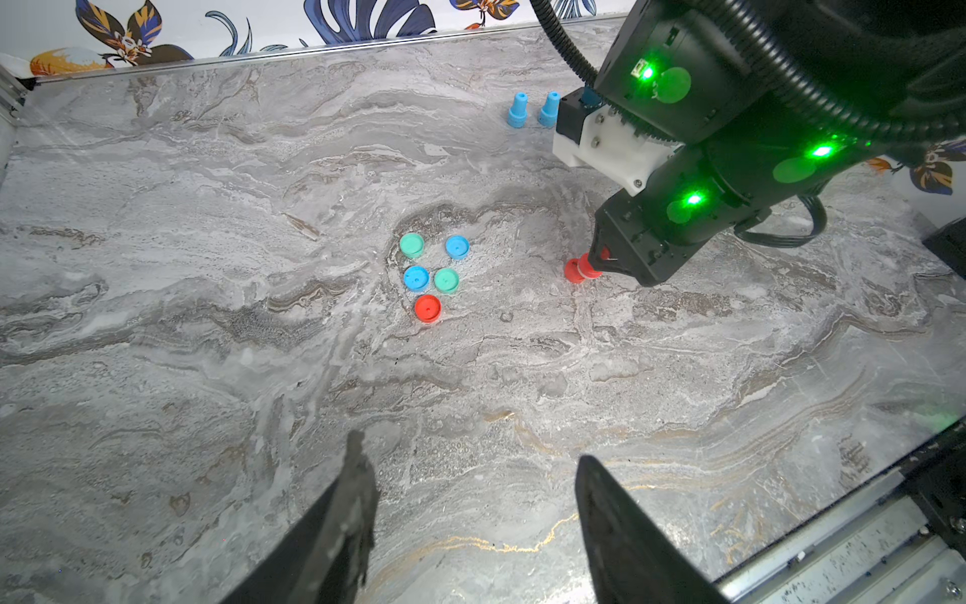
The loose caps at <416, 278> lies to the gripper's left.
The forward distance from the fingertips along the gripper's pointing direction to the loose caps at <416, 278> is 0.257 m.
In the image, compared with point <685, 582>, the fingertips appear higher.
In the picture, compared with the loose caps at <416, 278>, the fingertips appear lower.
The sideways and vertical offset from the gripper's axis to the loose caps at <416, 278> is 0.062 m to the left and 0.067 m down.
